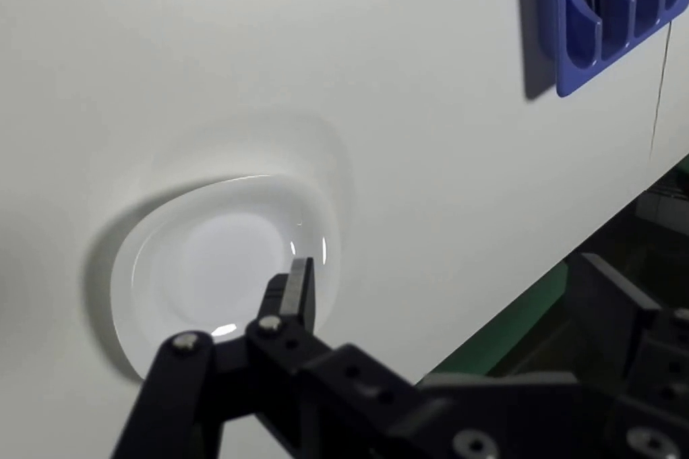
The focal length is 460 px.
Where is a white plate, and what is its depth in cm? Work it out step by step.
Pixel: (201, 255)
Edge pixels: (111, 299), (338, 234)
Apparent size = sqrt((338 - 111)^2 + (299 - 234)^2) = 236 px
Actual size ≈ 20.4 cm
Distance from the camera = focal length * actual size / apparent size = 460 * 20.4 / 236 = 39.8 cm
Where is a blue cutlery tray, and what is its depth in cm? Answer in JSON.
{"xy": [585, 38], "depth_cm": 55.5}
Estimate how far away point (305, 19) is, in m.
0.391
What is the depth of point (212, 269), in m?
0.430
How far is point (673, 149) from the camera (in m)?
0.913
